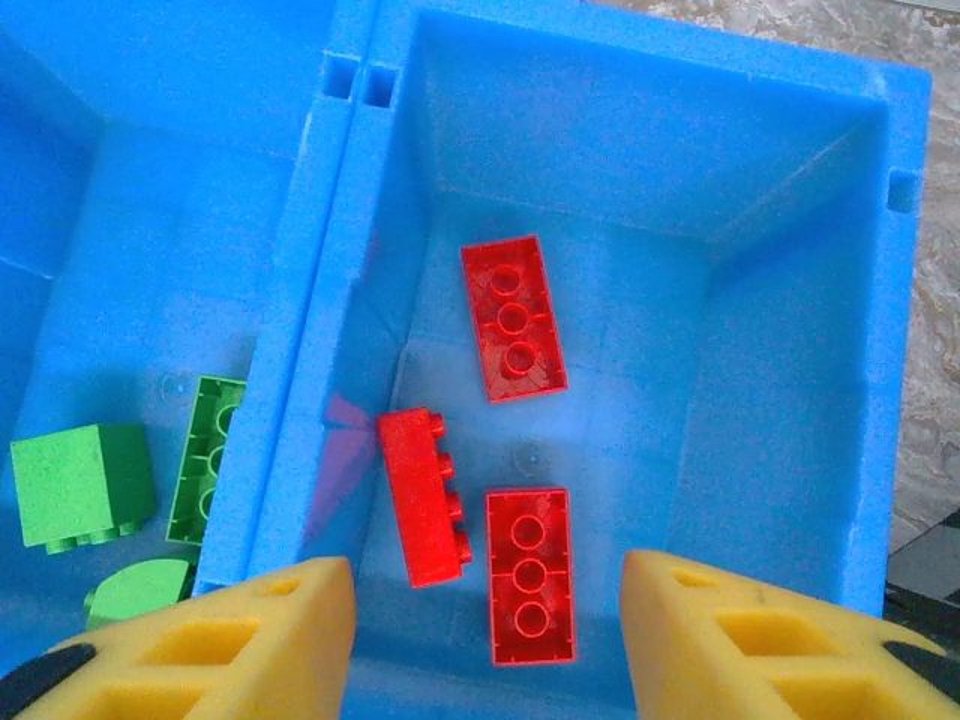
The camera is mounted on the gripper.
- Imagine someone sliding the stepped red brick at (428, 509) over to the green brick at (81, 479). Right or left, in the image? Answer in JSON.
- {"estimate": "left"}
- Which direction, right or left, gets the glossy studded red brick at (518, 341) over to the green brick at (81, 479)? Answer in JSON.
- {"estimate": "left"}
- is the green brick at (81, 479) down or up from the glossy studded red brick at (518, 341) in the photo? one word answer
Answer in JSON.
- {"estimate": "down"}
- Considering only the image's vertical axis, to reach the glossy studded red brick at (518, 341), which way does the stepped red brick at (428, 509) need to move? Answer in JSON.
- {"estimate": "up"}
